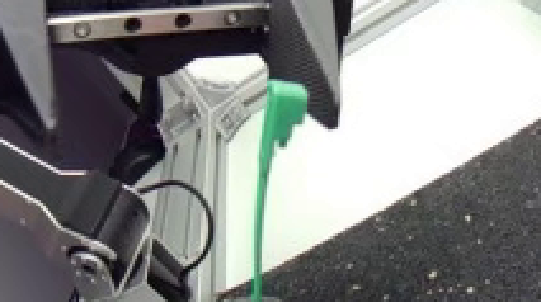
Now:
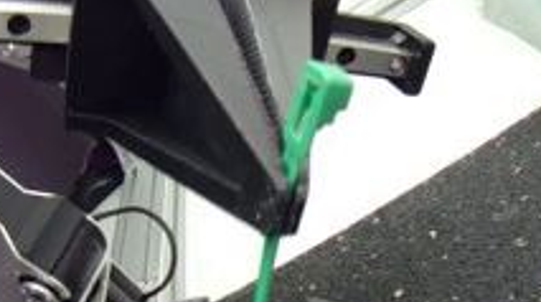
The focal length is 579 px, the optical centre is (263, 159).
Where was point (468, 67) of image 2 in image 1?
[505, 53]
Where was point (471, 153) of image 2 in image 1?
[507, 140]
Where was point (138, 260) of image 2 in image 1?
[179, 234]
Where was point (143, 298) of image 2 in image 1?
[183, 272]
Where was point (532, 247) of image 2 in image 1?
out of view
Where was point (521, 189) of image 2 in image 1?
out of view
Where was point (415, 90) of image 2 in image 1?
moved
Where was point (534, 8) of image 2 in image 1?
out of view
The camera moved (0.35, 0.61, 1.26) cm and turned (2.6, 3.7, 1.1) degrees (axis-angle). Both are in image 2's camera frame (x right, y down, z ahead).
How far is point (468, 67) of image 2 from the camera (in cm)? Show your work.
In image 1: (505, 53)
Lens distortion: too large to triangulate
Depth ≈ 56.6 cm
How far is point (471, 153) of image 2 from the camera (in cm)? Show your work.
In image 1: (507, 140)
Lens distortion: too large to triangulate
Depth ≈ 44.8 cm
